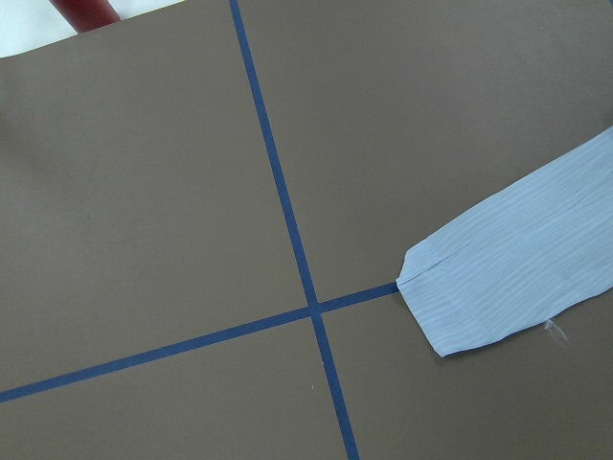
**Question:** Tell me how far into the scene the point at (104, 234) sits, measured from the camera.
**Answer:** 47.5 centimetres

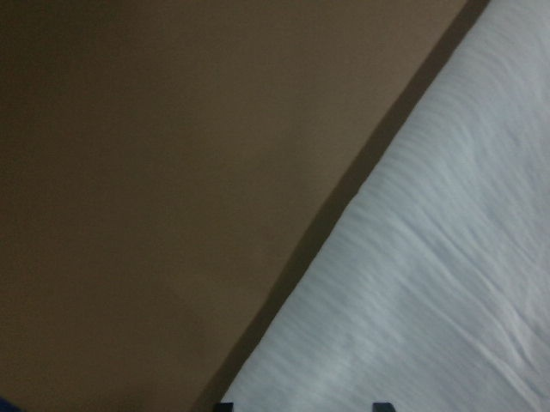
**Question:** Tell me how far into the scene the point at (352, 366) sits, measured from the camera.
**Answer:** 19.2 centimetres

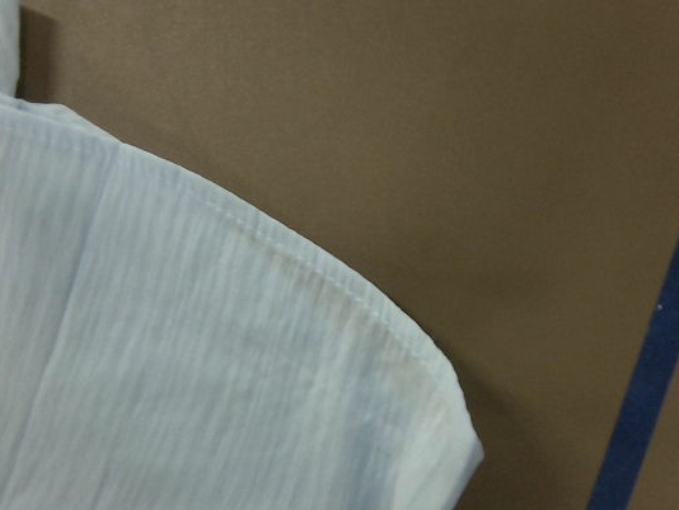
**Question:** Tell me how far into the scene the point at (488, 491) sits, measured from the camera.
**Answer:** 17.5 centimetres

